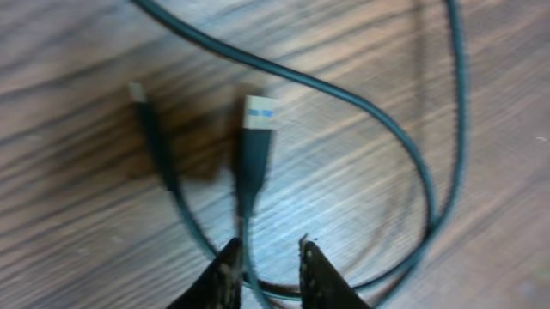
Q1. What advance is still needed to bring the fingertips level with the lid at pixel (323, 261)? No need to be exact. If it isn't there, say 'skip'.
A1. skip

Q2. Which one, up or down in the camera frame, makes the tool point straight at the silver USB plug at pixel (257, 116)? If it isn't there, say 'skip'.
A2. It's up.

